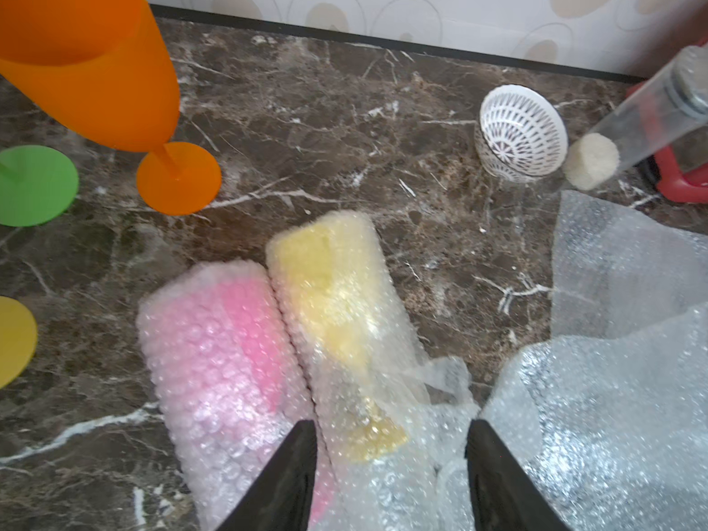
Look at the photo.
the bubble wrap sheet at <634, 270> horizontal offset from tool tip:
right: 31.7cm
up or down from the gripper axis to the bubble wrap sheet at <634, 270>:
down
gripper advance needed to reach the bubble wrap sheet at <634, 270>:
28.6cm
